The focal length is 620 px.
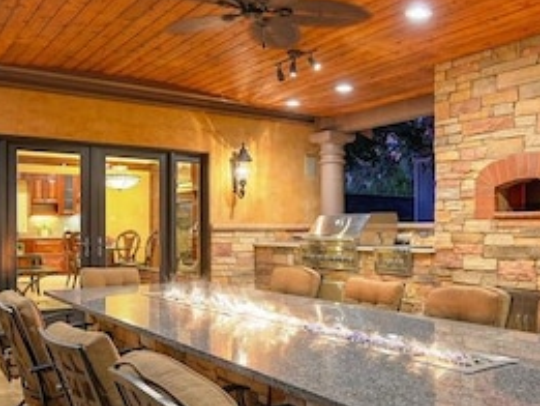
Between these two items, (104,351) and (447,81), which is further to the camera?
(447,81)

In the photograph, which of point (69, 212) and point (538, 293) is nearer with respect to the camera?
point (538, 293)

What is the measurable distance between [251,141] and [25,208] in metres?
2.90

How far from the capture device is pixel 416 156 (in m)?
13.3

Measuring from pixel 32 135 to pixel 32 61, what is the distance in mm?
870

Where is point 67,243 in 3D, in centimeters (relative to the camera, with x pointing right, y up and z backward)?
(-245, -51, -780)

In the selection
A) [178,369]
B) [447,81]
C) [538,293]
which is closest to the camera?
[178,369]

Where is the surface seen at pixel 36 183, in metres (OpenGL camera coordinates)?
(-2.80, 0.23, -7.80)

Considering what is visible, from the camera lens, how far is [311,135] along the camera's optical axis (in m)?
8.62

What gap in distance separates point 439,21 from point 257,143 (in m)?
3.86

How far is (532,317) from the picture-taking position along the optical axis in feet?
16.1

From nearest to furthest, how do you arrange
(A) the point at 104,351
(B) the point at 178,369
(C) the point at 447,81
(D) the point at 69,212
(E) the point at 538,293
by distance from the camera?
(B) the point at 178,369 < (A) the point at 104,351 < (E) the point at 538,293 < (C) the point at 447,81 < (D) the point at 69,212

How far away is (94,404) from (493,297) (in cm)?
202

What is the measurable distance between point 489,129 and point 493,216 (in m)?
0.78

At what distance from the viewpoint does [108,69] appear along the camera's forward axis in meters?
6.43

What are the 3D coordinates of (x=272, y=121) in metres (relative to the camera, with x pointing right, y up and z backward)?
(0.06, 1.08, -8.32)

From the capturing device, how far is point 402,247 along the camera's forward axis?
19.8ft

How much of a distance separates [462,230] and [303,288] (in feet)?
6.19

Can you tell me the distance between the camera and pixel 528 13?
4.48 meters

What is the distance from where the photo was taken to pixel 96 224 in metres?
7.11

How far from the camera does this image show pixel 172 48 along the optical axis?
5.60 metres

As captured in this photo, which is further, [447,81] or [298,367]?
[447,81]

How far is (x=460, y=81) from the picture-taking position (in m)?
5.67
